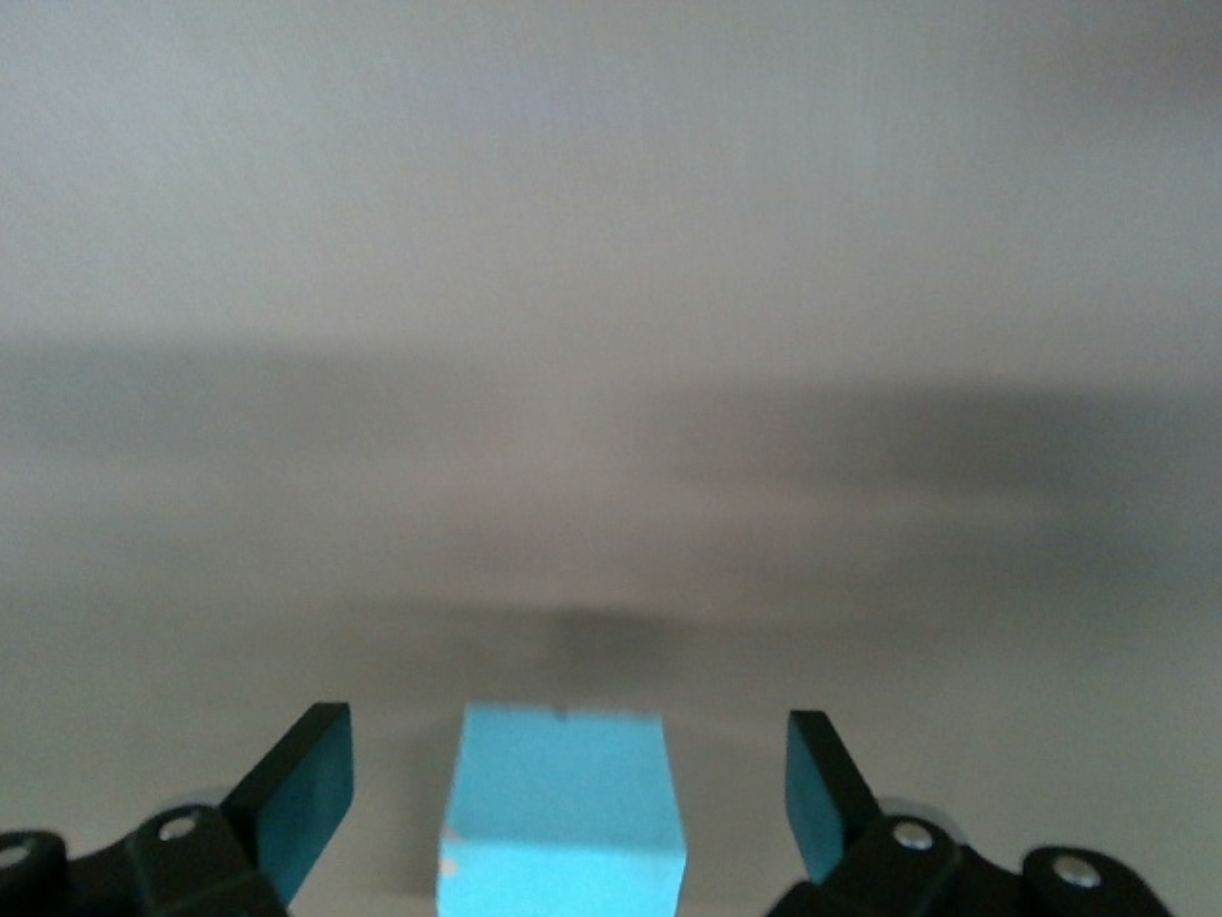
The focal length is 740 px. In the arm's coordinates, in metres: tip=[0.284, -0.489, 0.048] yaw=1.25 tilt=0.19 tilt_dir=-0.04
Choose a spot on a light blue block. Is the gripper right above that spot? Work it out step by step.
Light blue block: at (566, 812)
Going straight down, the gripper lands at: (570, 746)
Error right in the picture ~ -0.001 m
Error up in the picture ~ -0.003 m
Picture right, in the arm's axes = (cos(yaw), sin(yaw)) = (cos(1.25), sin(1.25)) = (0.315, 0.949)
Picture up, in the arm's axes = (-sin(yaw), cos(yaw)) = (-0.949, 0.315)
Move = error right * picture right + error up * picture up = -0.001 * (0.315, 0.949) + (-0.003) * (-0.949, 0.315) = (0.003, -0.002) m
Target = tip + move = (0.284, -0.489) + (0.003, -0.002) = (0.287, -0.491) m
Length of the move = sqrt(0.003**2 + (-0.002)**2) = 0.004 m
Lined up (within 0.02 m)? 0.004 < 0.02, so yes
